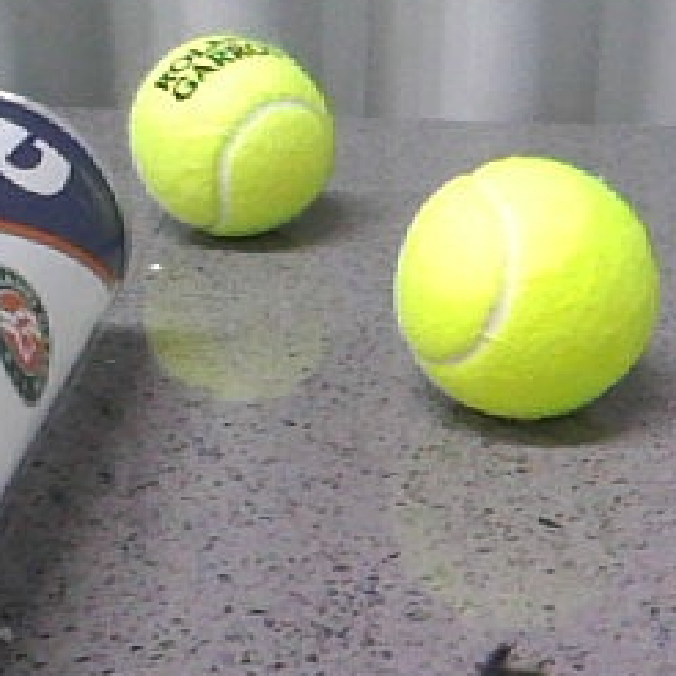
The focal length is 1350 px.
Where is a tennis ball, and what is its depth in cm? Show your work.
Location: (232, 125)
Opposite edges: (158, 63), (302, 207)
Size in the image = √((302 − 158)² + (207 − 63)²) = 204 px
Real size ≈ 6.5 cm
Distance from the camera = focal length × real size ÷ size in the image = 1350 × 6.5 ÷ 204 = 43.0 cm
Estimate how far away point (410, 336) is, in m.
0.343
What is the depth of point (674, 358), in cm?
38.8
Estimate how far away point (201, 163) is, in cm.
43.8
